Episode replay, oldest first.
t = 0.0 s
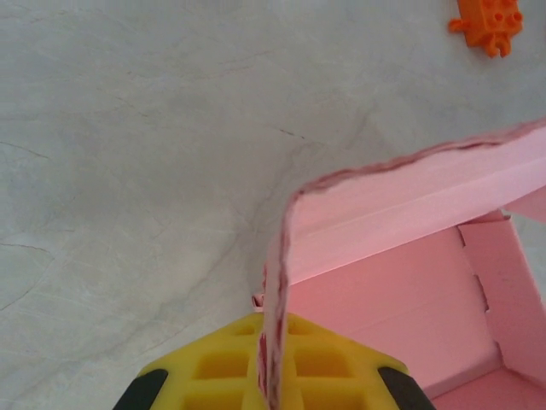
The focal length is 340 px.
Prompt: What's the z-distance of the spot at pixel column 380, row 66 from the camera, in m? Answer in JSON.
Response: {"answer_m": 0.242}

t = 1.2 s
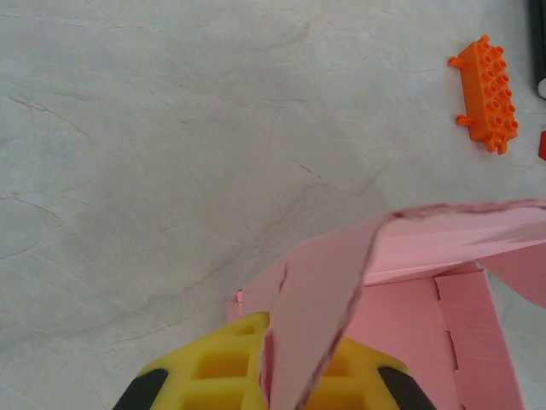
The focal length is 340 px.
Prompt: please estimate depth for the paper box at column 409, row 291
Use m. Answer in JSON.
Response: {"answer_m": 0.224}

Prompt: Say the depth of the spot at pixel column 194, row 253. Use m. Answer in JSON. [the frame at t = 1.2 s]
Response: {"answer_m": 0.205}

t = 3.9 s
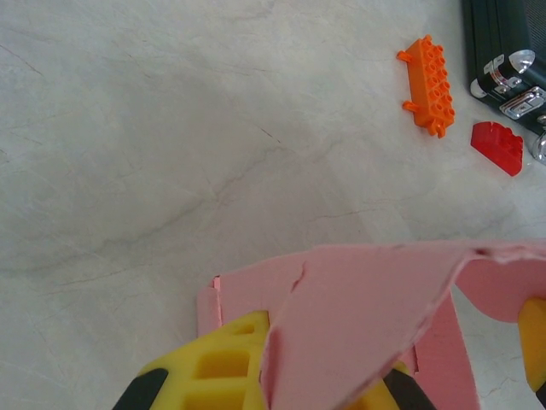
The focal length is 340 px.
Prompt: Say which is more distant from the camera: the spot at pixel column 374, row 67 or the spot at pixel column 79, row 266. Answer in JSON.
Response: {"answer": "spot at pixel column 374, row 67"}

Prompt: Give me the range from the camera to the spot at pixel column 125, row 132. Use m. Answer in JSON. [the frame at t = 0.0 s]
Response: {"answer_m": 0.205}

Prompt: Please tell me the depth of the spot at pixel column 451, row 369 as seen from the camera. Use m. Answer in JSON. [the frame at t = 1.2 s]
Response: {"answer_m": 0.217}

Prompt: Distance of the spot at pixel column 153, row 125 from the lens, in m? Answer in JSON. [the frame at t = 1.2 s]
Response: {"answer_m": 0.223}

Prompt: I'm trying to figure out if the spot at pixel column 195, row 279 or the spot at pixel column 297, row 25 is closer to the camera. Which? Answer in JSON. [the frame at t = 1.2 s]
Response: {"answer": "spot at pixel column 195, row 279"}

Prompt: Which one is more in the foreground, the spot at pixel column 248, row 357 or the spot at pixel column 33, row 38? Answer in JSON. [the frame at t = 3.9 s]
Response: {"answer": "spot at pixel column 248, row 357"}

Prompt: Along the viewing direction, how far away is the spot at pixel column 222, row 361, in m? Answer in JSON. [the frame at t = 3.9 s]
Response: {"answer_m": 0.071}

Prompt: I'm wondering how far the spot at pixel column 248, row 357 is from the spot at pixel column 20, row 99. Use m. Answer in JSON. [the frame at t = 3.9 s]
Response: {"answer_m": 0.206}

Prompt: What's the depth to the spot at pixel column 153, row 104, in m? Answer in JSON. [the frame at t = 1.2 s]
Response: {"answer_m": 0.227}

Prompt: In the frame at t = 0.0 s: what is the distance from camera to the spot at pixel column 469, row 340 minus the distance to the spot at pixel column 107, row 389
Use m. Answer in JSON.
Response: {"answer_m": 0.040}

